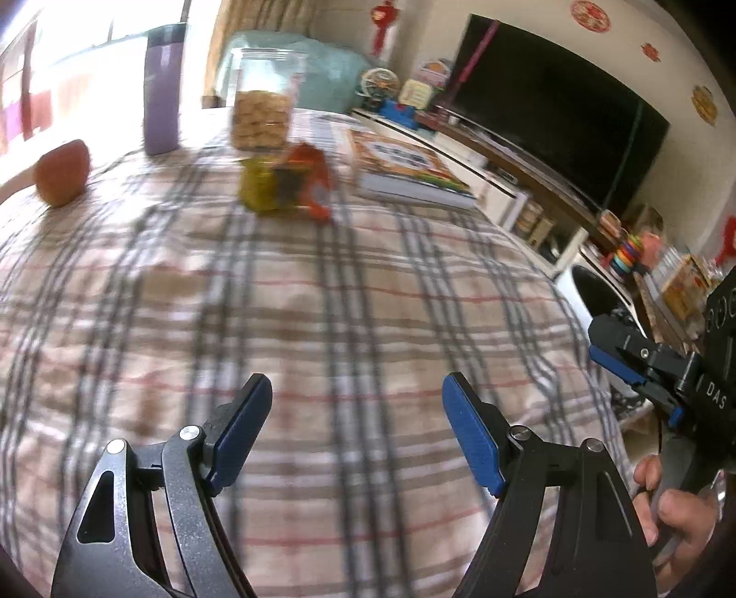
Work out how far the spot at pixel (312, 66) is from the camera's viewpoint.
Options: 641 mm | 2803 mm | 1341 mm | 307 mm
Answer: 1341 mm
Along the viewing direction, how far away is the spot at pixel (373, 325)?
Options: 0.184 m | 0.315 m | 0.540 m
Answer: 0.184 m
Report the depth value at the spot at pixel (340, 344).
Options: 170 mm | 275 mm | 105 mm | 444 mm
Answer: 170 mm
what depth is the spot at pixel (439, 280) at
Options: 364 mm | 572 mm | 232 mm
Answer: 232 mm
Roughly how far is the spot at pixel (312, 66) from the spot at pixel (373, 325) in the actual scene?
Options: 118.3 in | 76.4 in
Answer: 76.4 in
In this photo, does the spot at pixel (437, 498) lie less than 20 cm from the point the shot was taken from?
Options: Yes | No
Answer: Yes
